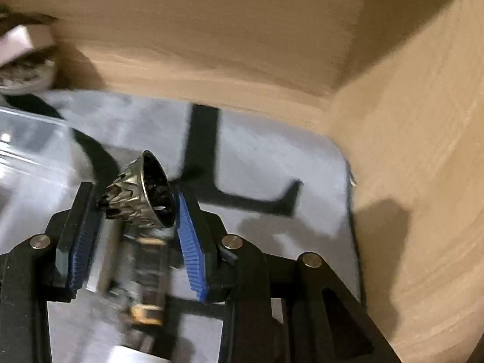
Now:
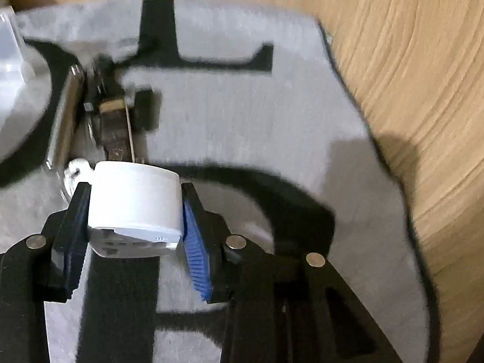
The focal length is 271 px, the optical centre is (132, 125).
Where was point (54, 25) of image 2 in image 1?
[99, 117]
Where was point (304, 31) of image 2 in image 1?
[332, 173]
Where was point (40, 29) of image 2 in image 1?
[85, 118]
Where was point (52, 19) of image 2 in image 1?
[97, 107]
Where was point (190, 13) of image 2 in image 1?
[233, 133]
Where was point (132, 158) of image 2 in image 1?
[162, 295]
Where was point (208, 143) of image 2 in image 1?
hidden
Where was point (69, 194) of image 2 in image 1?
[103, 314]
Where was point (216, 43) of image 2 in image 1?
[252, 176]
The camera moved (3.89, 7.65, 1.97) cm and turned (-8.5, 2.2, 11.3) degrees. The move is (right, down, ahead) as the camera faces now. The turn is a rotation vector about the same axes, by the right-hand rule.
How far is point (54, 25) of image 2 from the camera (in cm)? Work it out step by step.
In image 1: (99, 117)
Lens distortion: too large to triangulate
Depth by eye: about 31.2 cm
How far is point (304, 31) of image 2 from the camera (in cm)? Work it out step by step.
In image 1: (332, 173)
Lens distortion: too large to triangulate
Depth by eye: about 24.3 cm
